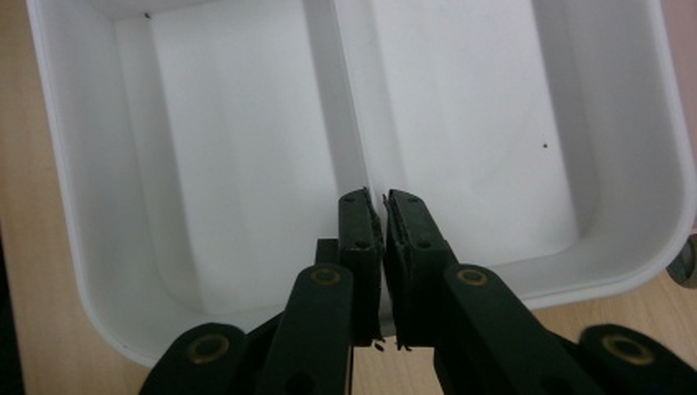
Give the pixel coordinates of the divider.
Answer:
(349, 91)

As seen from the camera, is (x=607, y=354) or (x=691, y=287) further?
(x=691, y=287)

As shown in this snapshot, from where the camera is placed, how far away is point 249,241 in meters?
0.179

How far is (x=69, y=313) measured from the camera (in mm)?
252

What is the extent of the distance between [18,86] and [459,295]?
333 mm

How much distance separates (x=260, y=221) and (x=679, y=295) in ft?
1.125

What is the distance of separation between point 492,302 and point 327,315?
30 millimetres

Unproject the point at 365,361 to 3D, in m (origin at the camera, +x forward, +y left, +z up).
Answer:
(0.264, -0.014, -0.120)

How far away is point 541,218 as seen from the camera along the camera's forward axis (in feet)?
0.571

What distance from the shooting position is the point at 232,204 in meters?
0.182

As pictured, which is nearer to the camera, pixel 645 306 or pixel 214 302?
pixel 214 302

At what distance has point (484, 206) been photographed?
177mm

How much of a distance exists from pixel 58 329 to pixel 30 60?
0.195 meters

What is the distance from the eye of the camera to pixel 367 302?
8.2 centimetres

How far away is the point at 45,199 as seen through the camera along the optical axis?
0.255 m

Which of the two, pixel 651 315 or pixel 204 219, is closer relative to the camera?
pixel 204 219

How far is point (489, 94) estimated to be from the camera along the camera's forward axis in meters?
0.185

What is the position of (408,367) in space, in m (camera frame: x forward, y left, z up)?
(0.266, -0.046, -0.126)
